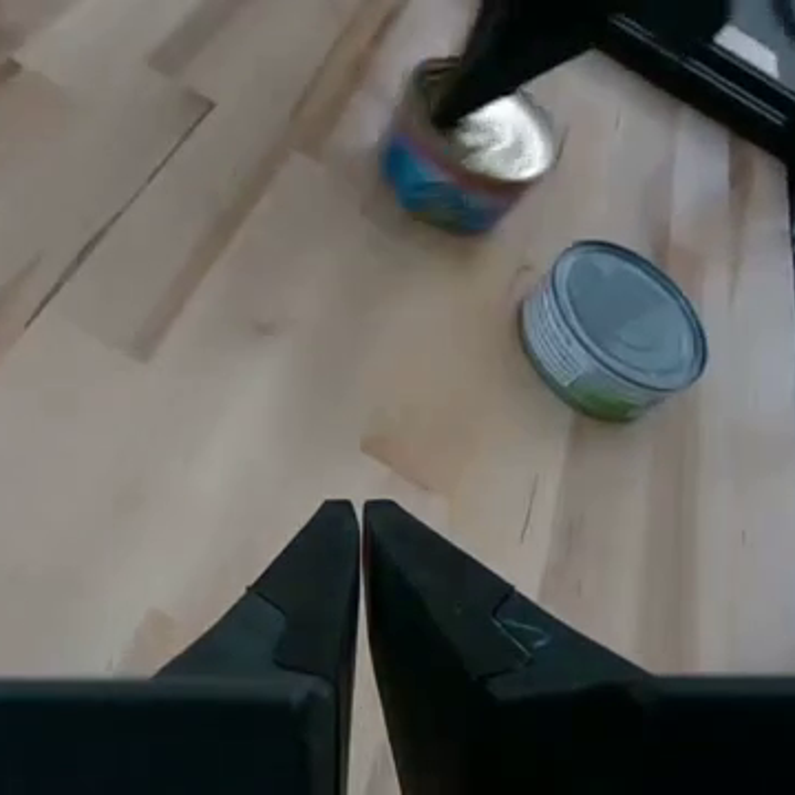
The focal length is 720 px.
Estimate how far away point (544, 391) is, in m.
0.338
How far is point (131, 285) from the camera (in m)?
0.289
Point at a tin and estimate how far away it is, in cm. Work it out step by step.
Location: (610, 323)
Opposite edges: (550, 273), (672, 394)
Span in the image = sqrt((672 - 550)^2 + (394 - 273)^2) = 172 px
Physical span ≈ 7.7 cm
Distance = focal length * physical span / span in the image = 720 * 7.7 / 172 = 32.2 cm
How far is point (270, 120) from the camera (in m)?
0.367
